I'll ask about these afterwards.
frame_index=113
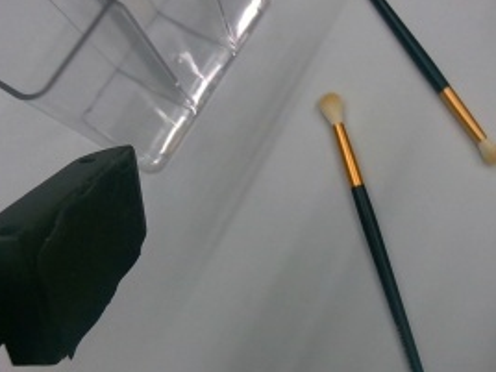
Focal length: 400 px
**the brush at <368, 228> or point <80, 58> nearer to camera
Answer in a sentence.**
The closer one is point <80, 58>.

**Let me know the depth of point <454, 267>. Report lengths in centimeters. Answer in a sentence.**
It's 19.4 cm away.

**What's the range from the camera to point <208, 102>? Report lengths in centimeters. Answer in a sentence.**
I'd estimate 23.4 cm.

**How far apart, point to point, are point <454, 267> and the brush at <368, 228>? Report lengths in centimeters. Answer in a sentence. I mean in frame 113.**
It's about 4.8 cm.

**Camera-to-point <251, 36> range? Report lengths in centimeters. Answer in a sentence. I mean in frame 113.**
Point <251, 36> sits about 23.7 cm away.

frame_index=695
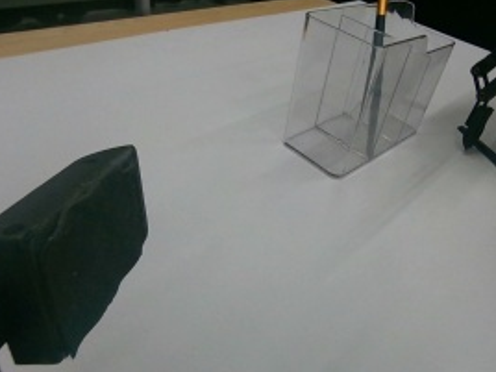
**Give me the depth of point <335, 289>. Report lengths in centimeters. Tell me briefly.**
Close to 21.6 cm.

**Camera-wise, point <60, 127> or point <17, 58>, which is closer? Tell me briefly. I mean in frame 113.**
Point <17, 58>, I think.

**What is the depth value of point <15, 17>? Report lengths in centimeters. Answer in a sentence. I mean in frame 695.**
The depth is 171.0 cm.

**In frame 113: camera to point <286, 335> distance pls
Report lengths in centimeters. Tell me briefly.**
Roughly 20.2 cm from the viewpoint.

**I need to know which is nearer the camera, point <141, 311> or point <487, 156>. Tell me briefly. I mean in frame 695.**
Point <141, 311>, I think.

